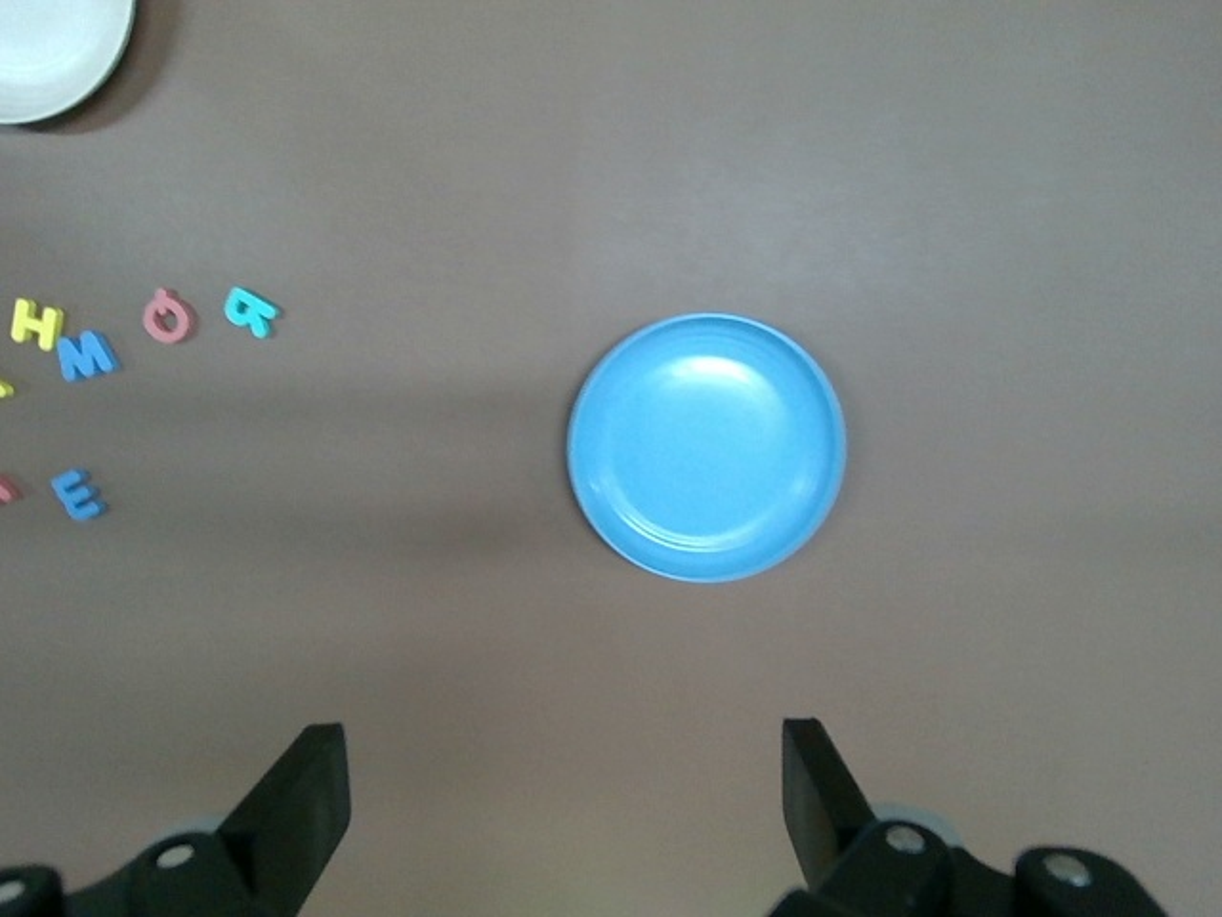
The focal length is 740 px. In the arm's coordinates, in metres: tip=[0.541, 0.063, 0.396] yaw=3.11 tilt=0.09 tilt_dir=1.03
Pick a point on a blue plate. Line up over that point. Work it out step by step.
Blue plate: at (707, 428)
Going straight down, the gripper lands at: (618, 439)
Gap right in the picture ≈ 0.065 m
Gap up in the picture ≈ 0.008 m
Picture right, in the arm's axes = (cos(yaw), sin(yaw)) = (cos(3.11), sin(3.11)) = (-1.000, 0.032)
Picture up, in the arm's axes = (-sin(yaw), cos(yaw)) = (-0.032, -1.000)
Move = gap right × picture right + gap up × picture up = 0.065 × (-1.000, 0.032) + 0.008 × (-0.032, -1.000) = (-0.065, -0.006) m
Target = tip + move = (0.541, 0.063) + (-0.065, -0.006) = (0.476, 0.057) m
Distance to move = √((-0.065)² + (-0.006)²) = 0.065 m
Lined up before the move (within 0.02 m)? 0.065 ≥ 0.02, so no
